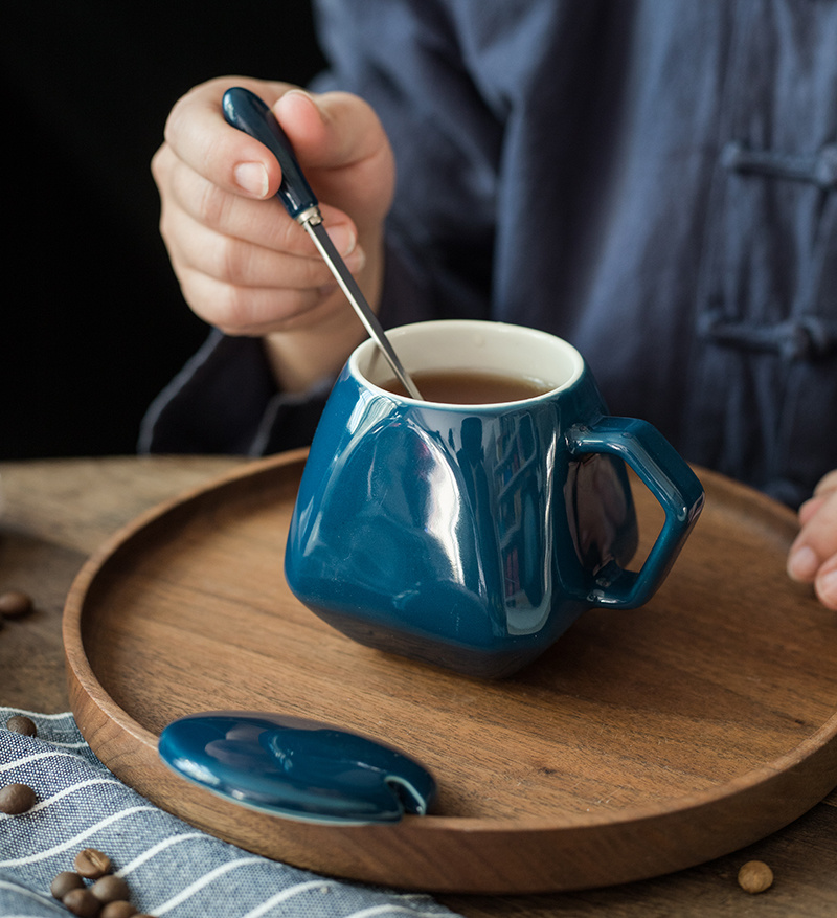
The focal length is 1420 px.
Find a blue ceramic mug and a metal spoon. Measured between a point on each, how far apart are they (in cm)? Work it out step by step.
Blue ceramic mug: pixel (476, 502), depth ~ 41.9 cm
Metal spoon: pixel (306, 209), depth ~ 47.6 cm
Offset in the image plane ~ 11.1 cm
Depth offset = 47.6 - 41.9 = 5.7 cm
Distance = sqrt(offset in the image plane**2 + depth offset**2) = sqrt(11.1**2 + 5.7**2) = 12.5 cm
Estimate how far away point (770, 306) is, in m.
0.660
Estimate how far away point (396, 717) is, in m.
0.445
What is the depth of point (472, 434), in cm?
41.7
